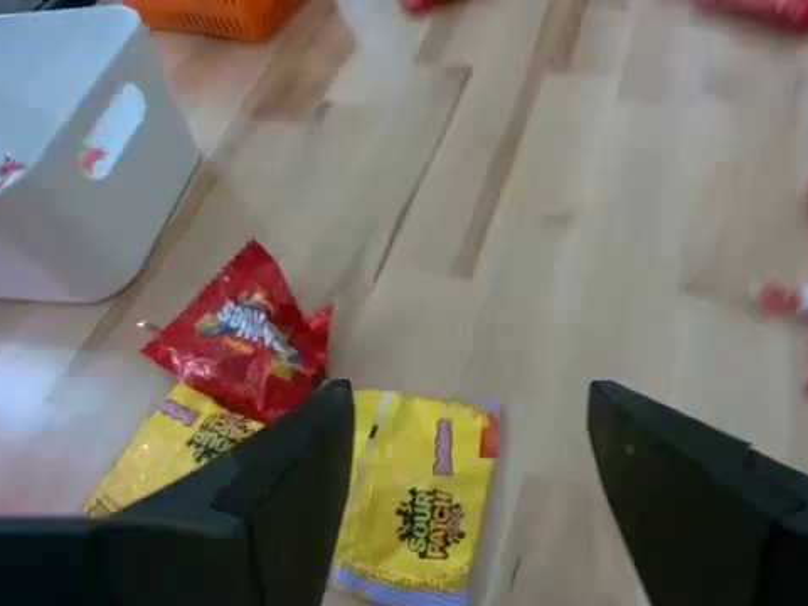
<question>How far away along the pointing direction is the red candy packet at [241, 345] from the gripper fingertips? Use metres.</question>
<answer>0.113 metres</answer>
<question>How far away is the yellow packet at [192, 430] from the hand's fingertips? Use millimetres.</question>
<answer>144 millimetres</answer>
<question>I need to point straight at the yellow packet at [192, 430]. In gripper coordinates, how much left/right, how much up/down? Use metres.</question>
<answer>0.100 metres to the left, 0.061 metres down</answer>
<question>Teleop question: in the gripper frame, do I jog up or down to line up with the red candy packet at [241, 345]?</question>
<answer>down</answer>
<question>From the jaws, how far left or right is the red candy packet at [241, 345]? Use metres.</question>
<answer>0.087 metres to the left</answer>
